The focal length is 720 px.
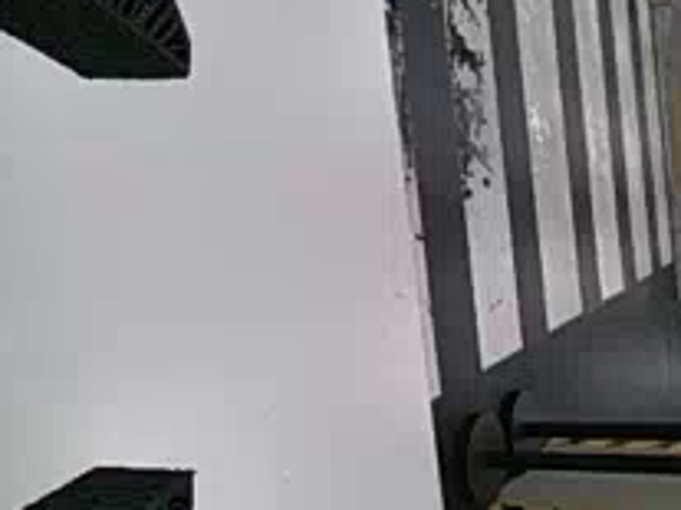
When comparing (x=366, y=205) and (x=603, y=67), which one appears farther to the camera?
(x=603, y=67)

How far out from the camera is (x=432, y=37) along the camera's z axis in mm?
2401

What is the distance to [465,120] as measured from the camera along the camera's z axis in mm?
2565

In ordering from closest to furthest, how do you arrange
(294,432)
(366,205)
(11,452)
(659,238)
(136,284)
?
1. (11,452)
2. (136,284)
3. (294,432)
4. (366,205)
5. (659,238)

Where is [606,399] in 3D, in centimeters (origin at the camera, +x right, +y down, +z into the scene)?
(150.8, 82.3, 385.9)

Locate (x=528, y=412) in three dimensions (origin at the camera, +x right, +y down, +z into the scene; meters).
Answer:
(0.771, 0.651, 2.849)

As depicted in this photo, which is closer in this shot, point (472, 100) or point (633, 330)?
point (472, 100)

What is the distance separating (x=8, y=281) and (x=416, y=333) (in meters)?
0.382

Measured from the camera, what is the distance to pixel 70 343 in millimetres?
382

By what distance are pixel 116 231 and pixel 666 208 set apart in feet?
19.878

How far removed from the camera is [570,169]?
3593 millimetres

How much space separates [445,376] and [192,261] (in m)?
1.933

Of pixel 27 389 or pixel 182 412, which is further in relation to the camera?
pixel 182 412

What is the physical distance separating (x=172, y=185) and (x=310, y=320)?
150 millimetres

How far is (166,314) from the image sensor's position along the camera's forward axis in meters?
0.432

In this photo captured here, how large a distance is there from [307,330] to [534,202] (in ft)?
8.923

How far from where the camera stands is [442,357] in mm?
2290

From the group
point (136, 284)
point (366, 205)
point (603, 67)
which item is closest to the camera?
point (136, 284)

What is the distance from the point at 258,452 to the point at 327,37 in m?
0.325

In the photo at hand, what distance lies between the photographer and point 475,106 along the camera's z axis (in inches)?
104.26

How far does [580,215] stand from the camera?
11.959 ft

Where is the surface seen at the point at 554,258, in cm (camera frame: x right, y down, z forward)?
(100.8, 1.5, 326.3)

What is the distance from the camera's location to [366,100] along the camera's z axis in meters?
0.624
